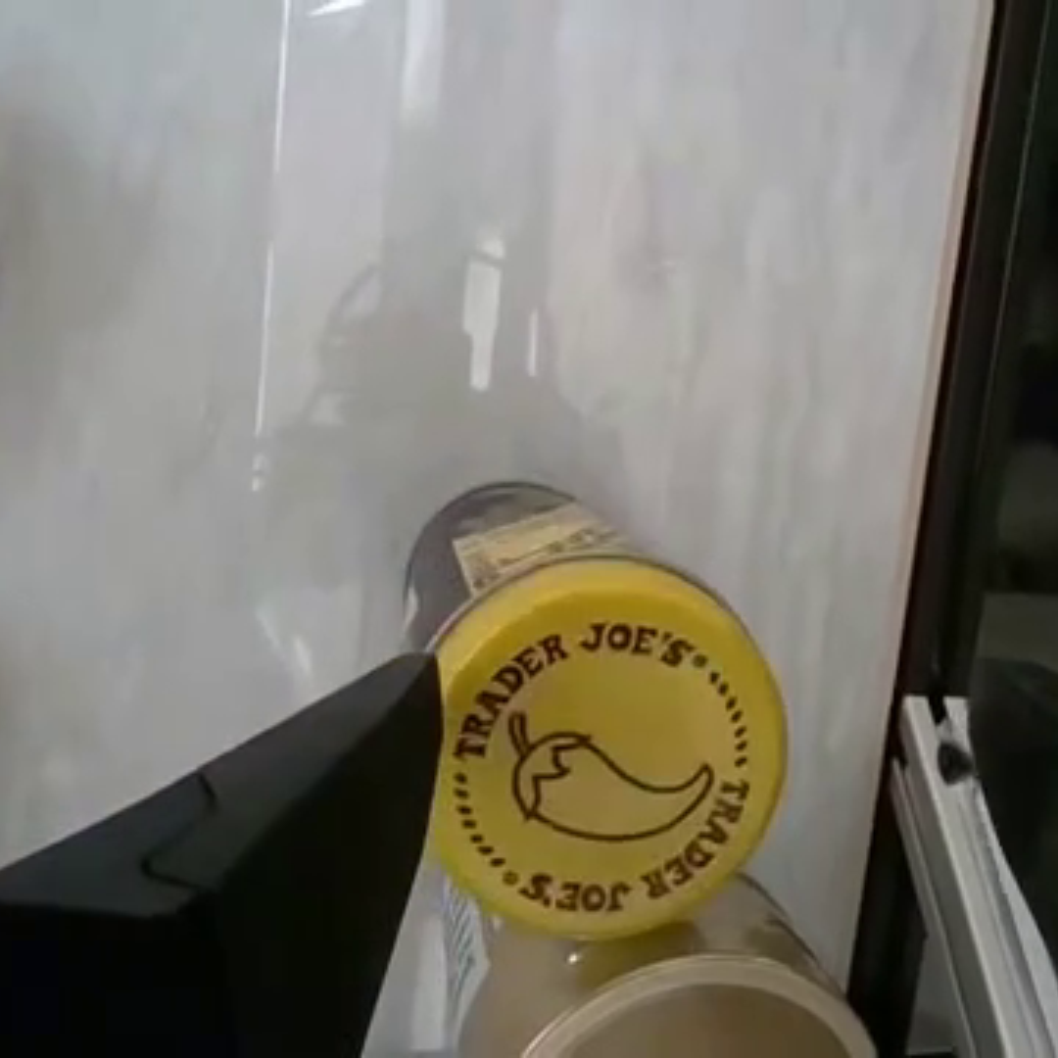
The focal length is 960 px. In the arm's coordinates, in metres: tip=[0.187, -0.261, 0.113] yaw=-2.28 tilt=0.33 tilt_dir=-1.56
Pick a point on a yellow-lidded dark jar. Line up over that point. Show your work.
Yellow-lidded dark jar: pixel (601, 730)
Where the gripper would land: (696, 686)
Offset right in the image ≈ -0.012 m
Offset up in the image ≈ -0.005 m
Image right, in the arm's axes = (cos(yaw), sin(yaw)) = (cos(-2.28), sin(-2.28)) = (-0.651, -0.759)
Image up, in the arm's axes = (-sin(yaw), cos(yaw)) = (0.759, -0.651)
Move = offset right × image right + offset up × image up = -0.012 × (-0.651, -0.759) + (-0.005) × (0.759, -0.651) = (0.004, 0.012) m
Goal = tip + move = (0.187, -0.261) + (0.004, 0.012) = (0.191, -0.249) m
Length of the move = √(0.004² + 0.012²) = 0.013 m
Lined up to begin with (within 0.02 m)? 0.013 < 0.02, so yes
